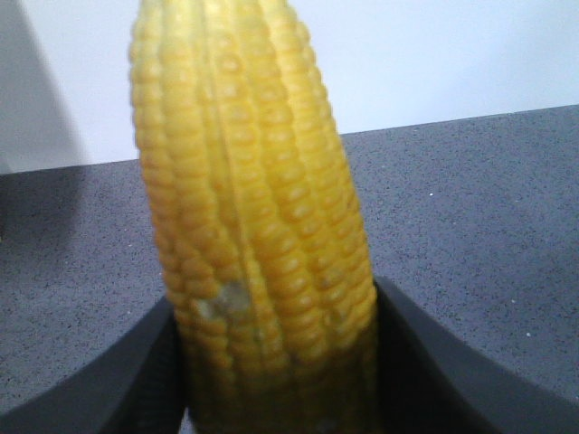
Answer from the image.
Along the viewing direction, how far away is the point at (443, 255)? Tell me briefly.
About 48.1 centimeters.
dist the point at (536, 62) to the point at (476, 247)? Answer in a sentence.
I get 24.3 centimeters.
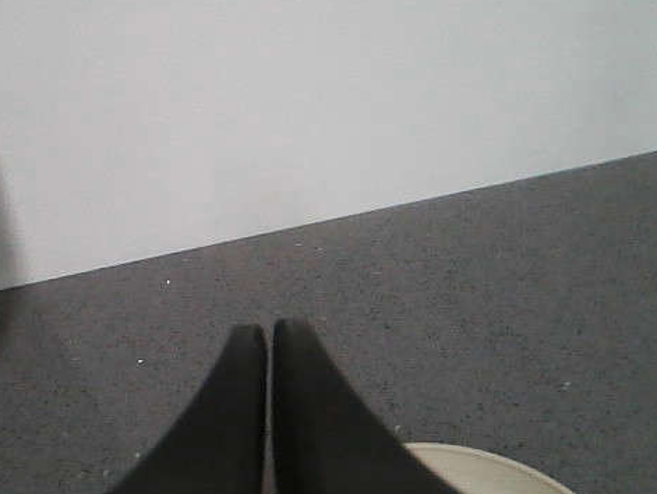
Along the viewing direction, how far away is the point at (272, 256)? Tell me briefly.
About 64.2 centimeters.
dist the point at (20, 300) to the point at (370, 105)? Answer in a sentence.
I get 37.5 centimeters.
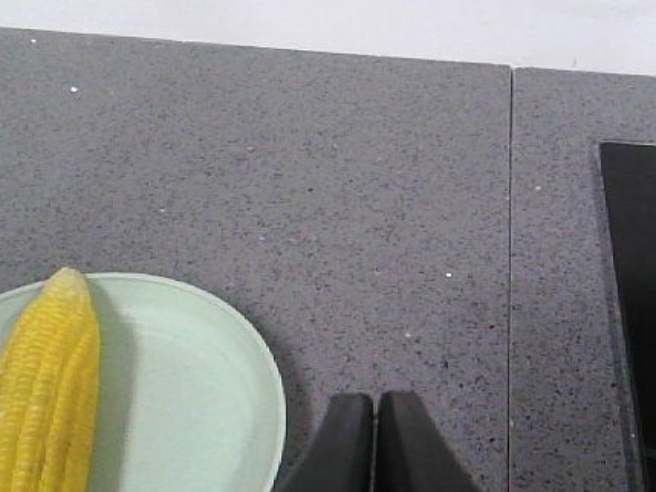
Along the viewing direction, how far away is the point at (621, 156)? Tell me briefly.
About 49.8 centimeters.
dist the point at (499, 384) to the point at (291, 240)? Answer in a sentence.
I get 15.7 centimeters.
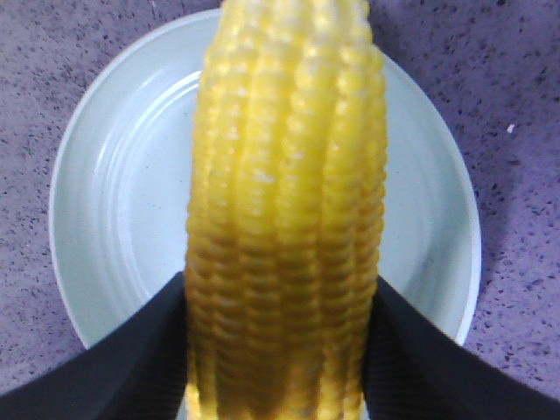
Along the viewing direction, how far away is the point at (308, 122)? Tell me briefly.
About 8.5 centimeters.
dist the point at (210, 334) to the point at (489, 275)? Answer in a sentence.
I get 12.9 centimeters.
